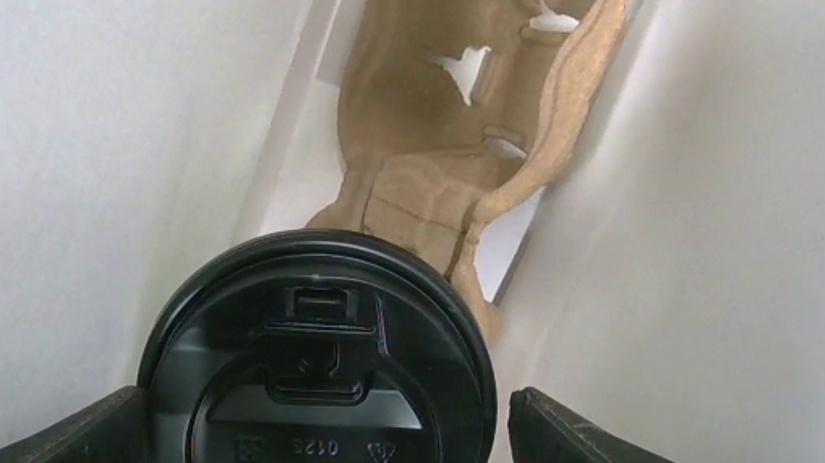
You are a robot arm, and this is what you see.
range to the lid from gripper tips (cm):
1
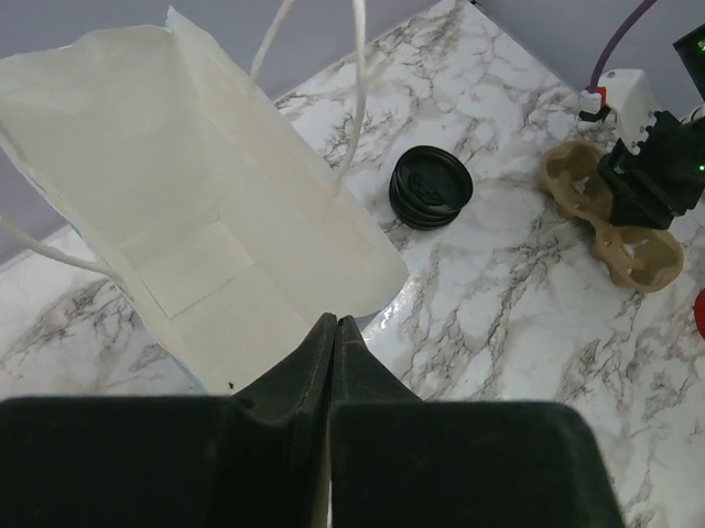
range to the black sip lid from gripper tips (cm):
39
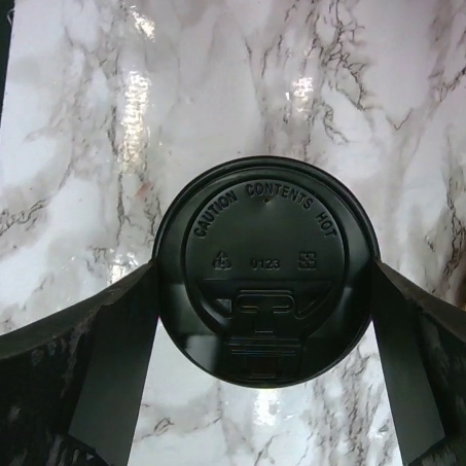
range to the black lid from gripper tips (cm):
1
